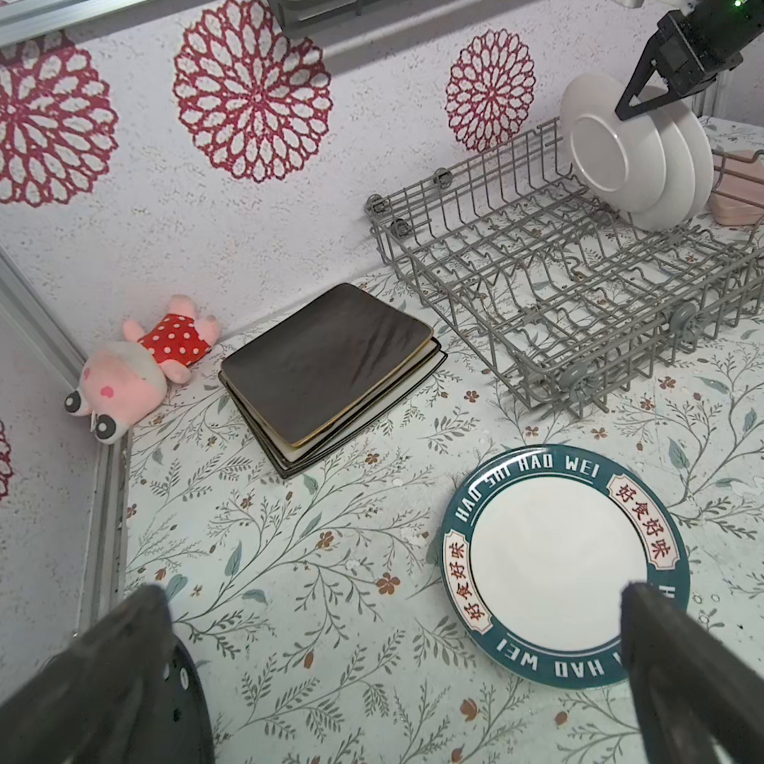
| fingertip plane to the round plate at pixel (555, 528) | 22.1 centimeters |
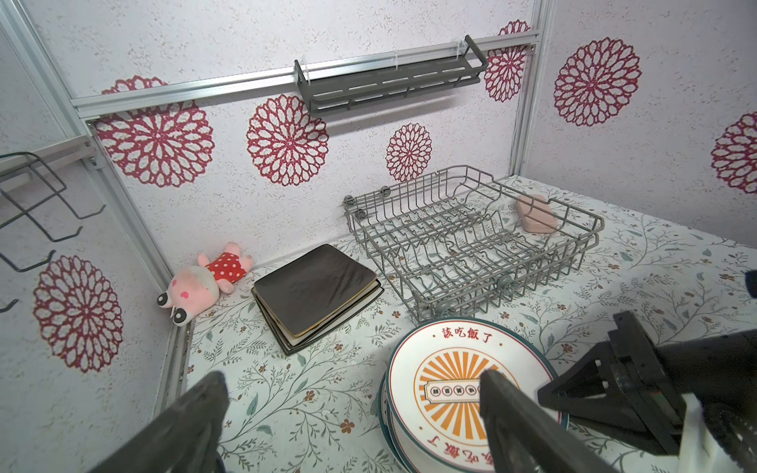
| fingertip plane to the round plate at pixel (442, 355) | 17.7 centimeters |
